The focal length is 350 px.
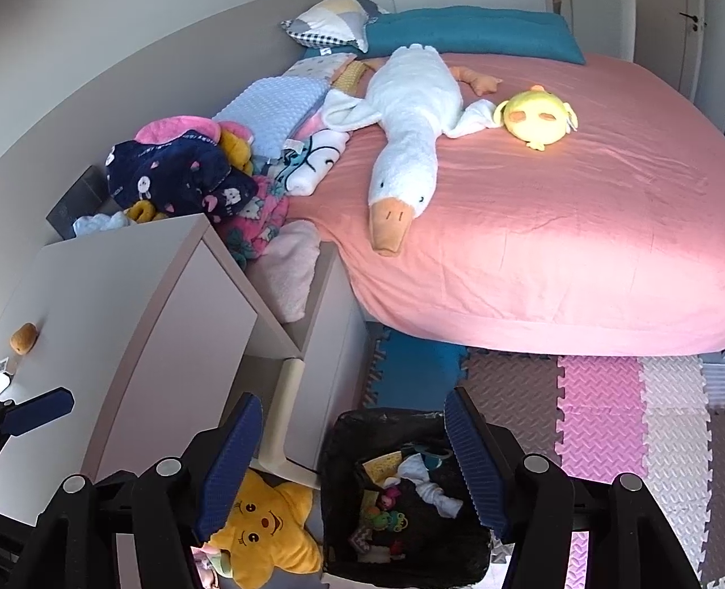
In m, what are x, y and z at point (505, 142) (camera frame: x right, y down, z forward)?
(0.378, -0.404, 0.803)

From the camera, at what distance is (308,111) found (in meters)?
0.871

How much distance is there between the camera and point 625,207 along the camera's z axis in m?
0.603

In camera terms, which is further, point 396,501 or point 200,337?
point 396,501

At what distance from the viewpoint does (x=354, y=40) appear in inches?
52.43

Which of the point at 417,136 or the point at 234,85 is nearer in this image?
the point at 417,136

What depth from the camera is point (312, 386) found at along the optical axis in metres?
0.642

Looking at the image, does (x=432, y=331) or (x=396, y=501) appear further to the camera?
(x=432, y=331)

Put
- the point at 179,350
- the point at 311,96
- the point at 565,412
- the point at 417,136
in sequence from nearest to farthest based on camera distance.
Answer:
1. the point at 179,350
2. the point at 417,136
3. the point at 565,412
4. the point at 311,96

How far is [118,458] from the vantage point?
0.749ft

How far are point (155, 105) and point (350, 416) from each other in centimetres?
96.1

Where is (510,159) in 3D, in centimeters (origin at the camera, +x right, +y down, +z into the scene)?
(36.3, -33.3, 75.4)

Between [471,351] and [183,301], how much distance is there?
0.842 meters

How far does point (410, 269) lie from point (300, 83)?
27.06 inches

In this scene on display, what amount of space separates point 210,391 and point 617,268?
2.565 feet

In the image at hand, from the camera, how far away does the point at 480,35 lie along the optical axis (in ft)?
4.063

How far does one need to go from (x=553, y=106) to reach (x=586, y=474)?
95.2cm

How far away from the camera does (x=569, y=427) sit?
769mm

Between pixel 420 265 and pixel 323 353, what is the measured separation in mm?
274

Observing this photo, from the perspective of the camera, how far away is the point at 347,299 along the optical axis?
840 mm

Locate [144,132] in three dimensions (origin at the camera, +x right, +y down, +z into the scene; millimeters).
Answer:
(-463, -354, 581)

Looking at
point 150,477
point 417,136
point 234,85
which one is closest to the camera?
point 150,477

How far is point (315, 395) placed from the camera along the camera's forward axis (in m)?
0.656
